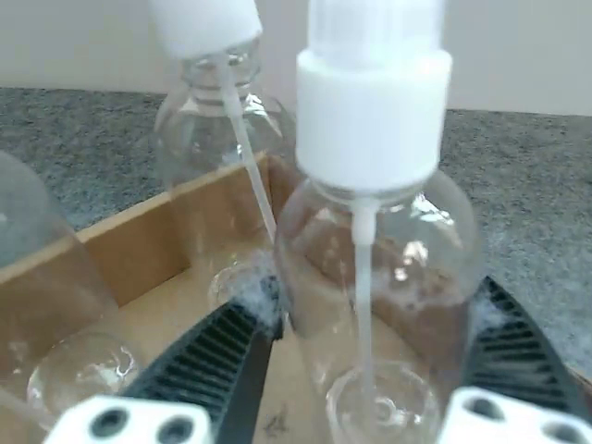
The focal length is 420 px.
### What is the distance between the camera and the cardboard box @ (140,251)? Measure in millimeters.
160

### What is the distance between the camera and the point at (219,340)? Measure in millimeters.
99

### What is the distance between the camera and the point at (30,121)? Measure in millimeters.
273

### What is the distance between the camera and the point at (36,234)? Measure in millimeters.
99

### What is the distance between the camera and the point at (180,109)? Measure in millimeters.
102

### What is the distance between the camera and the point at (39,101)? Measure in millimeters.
290

